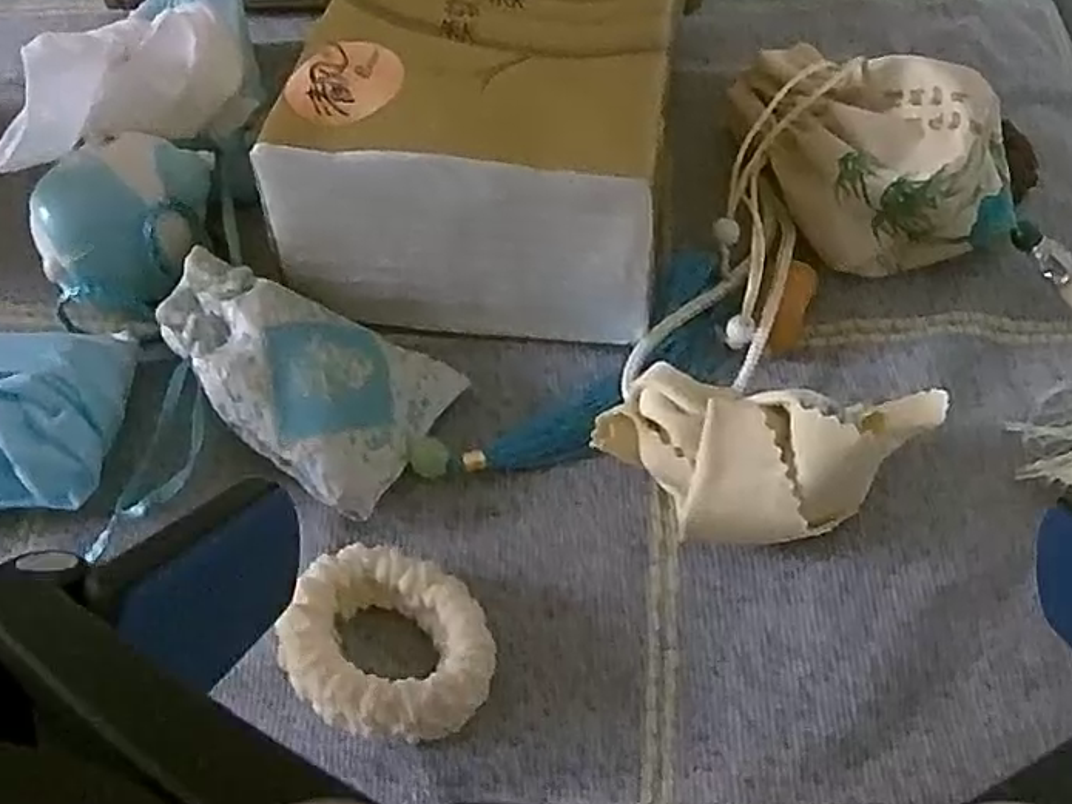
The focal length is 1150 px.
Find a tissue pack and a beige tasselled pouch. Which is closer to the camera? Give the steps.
Tissue pack: at (480, 131), depth ≈ 26.0 cm
Beige tasselled pouch: at (896, 176), depth ≈ 29.2 cm
Depths: 26.0 < 29.2
Answer: tissue pack
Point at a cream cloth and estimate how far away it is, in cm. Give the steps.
Location: (767, 439)
Endpoints: (595, 444), (879, 472)
Apparent span = √((879 − 595)² + (472 − 444)²) = 285 px
Actual span ≈ 6.4 cm
Depth = focal length × actual span ÷ apparent span = 1150 × 6.4 ÷ 285 = 25.8 cm
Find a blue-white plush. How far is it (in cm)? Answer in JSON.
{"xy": [119, 224], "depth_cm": 26.7}
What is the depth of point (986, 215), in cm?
29.5
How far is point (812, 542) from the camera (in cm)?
25.2
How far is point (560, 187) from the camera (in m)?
0.26
